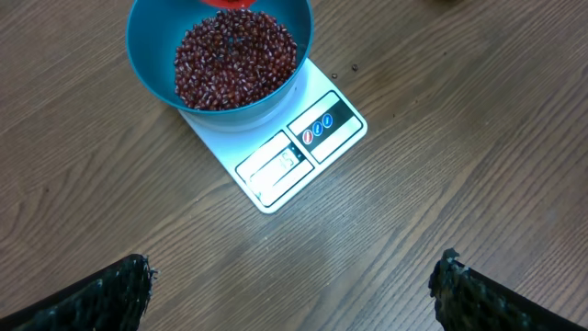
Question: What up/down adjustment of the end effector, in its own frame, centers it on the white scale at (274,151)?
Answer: Down 2.2 inches.

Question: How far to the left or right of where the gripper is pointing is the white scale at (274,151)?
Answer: Left 0.9 inches.

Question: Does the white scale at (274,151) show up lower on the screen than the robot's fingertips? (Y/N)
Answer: N.

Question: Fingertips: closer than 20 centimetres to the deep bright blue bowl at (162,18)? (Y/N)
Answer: N.

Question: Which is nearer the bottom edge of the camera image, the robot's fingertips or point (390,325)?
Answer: Point (390,325).

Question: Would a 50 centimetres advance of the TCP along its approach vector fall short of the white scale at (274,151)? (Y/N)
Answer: N.

